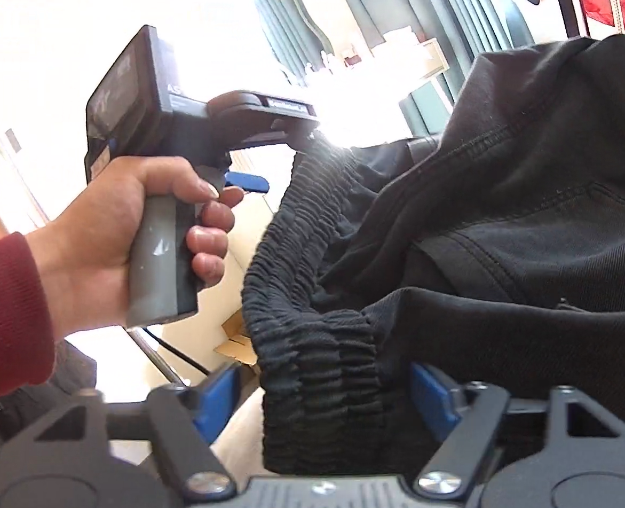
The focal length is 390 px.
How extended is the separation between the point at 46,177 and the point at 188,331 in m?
0.770

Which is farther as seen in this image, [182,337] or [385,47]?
[385,47]

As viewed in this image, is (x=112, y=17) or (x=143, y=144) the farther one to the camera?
(x=112, y=17)

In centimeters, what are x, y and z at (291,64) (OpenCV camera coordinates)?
(-10.3, -87.4, 168.4)

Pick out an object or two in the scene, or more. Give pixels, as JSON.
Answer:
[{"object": "black trousers", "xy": [559, 220]}]

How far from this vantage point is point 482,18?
1.486 metres

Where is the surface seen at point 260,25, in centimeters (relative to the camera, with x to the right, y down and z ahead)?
(-23.8, -102.5, 156.0)

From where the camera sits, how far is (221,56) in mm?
1501

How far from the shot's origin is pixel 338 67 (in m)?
1.717

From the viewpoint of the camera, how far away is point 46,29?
1.043 metres

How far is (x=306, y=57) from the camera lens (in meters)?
1.721

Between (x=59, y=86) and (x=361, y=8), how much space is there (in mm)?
1570

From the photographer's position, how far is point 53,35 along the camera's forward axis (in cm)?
106.8

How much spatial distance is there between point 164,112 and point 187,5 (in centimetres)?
162.4

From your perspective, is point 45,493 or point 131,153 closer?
point 45,493

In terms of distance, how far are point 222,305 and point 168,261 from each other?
1335 mm

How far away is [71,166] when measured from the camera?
1166 mm

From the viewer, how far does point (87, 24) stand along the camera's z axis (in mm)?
1150
